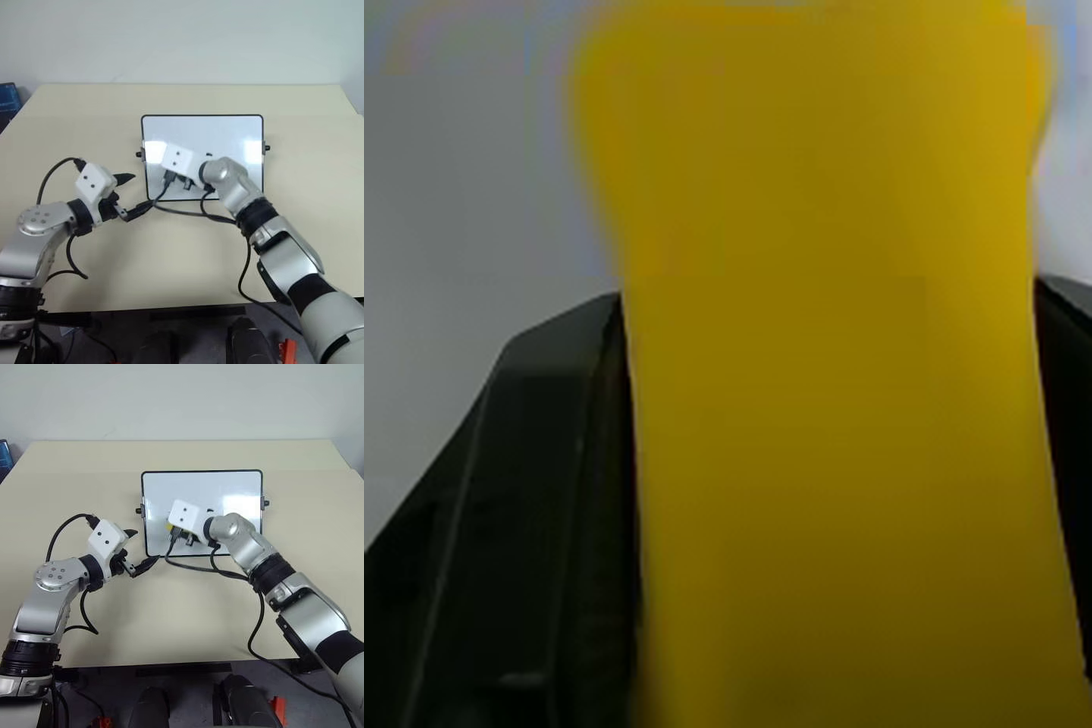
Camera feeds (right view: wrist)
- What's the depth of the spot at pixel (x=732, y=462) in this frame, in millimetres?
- approx. 79 mm
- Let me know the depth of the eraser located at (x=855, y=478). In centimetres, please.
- approx. 8.0 cm
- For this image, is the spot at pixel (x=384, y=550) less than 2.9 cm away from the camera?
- no
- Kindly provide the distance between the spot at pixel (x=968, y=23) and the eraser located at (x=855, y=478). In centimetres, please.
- approx. 3.6 cm
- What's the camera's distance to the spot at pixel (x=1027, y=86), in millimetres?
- approx. 91 mm
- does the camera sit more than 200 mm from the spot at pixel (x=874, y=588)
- no
